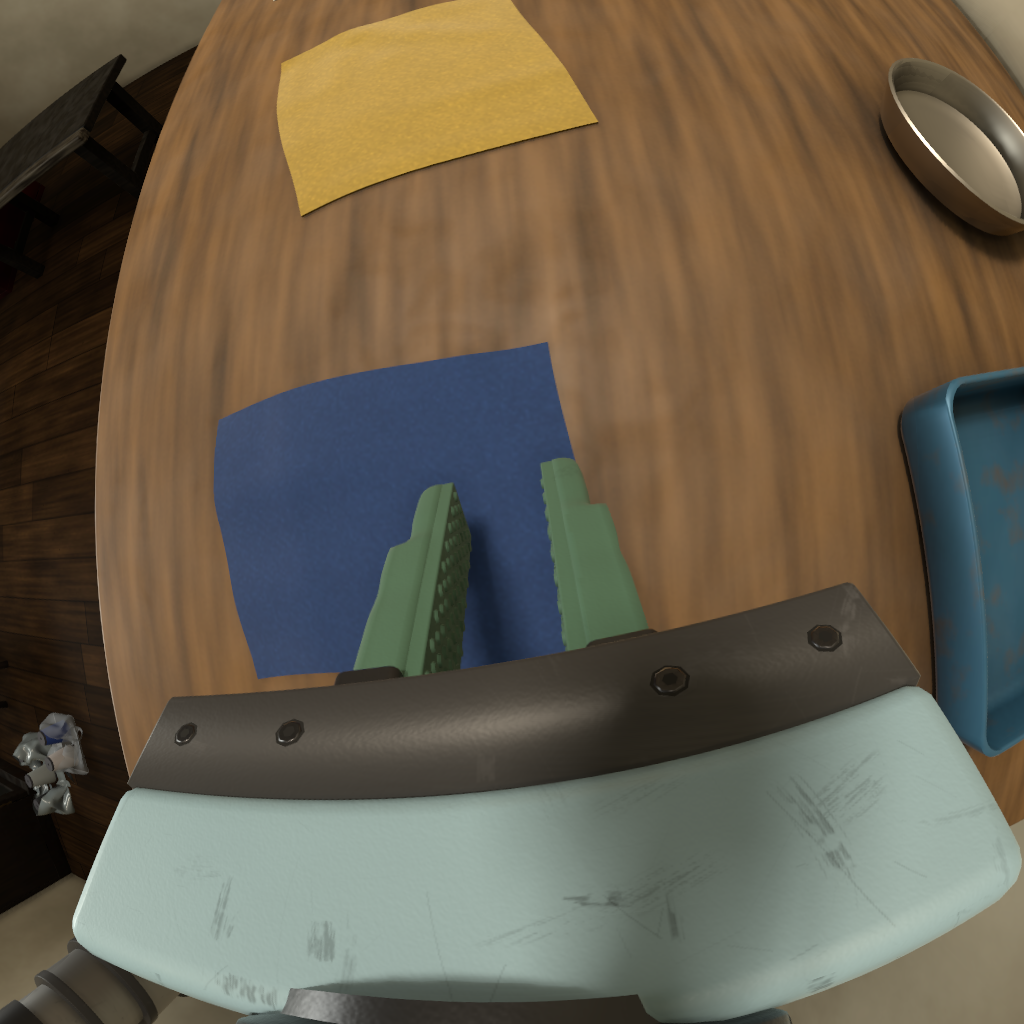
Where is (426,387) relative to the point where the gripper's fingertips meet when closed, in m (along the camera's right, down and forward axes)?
(-0.029, -0.042, 0.029)

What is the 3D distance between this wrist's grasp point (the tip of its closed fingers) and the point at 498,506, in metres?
0.023

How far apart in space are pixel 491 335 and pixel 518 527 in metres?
0.070

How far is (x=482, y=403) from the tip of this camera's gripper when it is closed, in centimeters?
4.4

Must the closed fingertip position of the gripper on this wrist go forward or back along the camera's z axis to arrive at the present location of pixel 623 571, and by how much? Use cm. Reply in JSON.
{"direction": "back", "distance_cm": 5.6}

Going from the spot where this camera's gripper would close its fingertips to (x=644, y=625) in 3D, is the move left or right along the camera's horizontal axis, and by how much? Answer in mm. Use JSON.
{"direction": "right", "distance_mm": 24}

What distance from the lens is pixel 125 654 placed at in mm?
195

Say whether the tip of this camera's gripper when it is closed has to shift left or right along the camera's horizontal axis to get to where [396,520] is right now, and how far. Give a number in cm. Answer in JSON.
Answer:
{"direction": "left", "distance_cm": 3.9}

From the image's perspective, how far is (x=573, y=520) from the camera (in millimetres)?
114

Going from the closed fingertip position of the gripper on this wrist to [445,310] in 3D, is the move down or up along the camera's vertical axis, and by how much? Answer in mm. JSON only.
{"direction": "up", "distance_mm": 72}

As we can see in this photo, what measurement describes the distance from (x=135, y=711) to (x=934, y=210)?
18.01 inches

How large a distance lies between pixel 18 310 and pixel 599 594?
237.2 centimetres

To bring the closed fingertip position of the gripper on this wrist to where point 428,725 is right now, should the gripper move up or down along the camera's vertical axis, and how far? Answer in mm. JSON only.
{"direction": "down", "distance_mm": 30}

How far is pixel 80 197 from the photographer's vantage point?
1233 mm

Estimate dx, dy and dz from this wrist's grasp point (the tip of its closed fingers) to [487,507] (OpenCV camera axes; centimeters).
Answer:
(-0.6, 0.2, 2.4)

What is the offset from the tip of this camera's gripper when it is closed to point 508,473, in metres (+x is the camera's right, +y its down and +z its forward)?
(0.001, -0.010, 0.023)

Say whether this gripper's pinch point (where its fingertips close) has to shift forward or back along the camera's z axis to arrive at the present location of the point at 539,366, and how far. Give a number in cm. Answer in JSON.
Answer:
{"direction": "forward", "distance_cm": 2.4}

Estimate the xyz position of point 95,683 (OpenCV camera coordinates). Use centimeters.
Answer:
(-119.9, 49.4, 109.7)

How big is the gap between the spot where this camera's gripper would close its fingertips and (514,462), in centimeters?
2.7

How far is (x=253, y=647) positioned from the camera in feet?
0.605
